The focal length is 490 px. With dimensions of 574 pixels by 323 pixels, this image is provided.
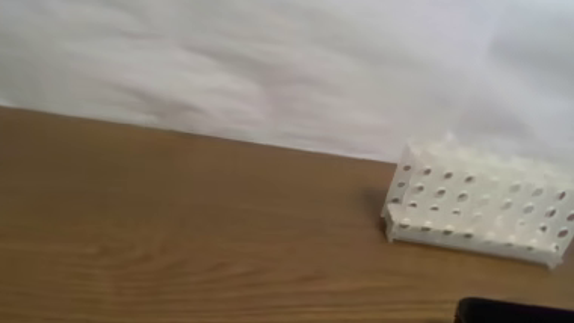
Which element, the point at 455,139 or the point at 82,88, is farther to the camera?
the point at 455,139

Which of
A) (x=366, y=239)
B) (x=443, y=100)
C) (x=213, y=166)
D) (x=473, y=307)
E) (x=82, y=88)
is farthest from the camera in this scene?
(x=443, y=100)

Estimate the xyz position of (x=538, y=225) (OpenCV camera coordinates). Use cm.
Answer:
(24.6, 6.4, 49.0)

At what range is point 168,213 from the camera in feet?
1.480

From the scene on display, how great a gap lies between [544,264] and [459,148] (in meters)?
0.152

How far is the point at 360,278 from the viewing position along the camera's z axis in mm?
421

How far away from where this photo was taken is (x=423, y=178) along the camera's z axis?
1.517 feet

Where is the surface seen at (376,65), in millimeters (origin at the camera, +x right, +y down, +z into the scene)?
(107, -114, 608)

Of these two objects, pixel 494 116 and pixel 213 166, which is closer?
pixel 213 166

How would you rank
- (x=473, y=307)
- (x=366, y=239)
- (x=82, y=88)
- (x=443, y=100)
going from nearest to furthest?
(x=473, y=307) → (x=366, y=239) → (x=82, y=88) → (x=443, y=100)

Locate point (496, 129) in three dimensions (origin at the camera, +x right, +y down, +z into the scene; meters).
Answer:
(0.270, -0.041, 0.657)

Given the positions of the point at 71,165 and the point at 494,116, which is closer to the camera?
the point at 71,165

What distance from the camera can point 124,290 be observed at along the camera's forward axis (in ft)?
1.139

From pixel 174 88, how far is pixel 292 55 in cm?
14.9

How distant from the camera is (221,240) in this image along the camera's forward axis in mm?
428

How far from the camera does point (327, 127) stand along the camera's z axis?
641mm

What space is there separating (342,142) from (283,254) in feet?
0.840

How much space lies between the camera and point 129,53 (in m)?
0.580

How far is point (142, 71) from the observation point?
59.1 centimetres

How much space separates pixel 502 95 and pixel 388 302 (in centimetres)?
36.0

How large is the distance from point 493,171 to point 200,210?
278 millimetres

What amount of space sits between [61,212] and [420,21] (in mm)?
442

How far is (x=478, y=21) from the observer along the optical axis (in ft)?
1.950
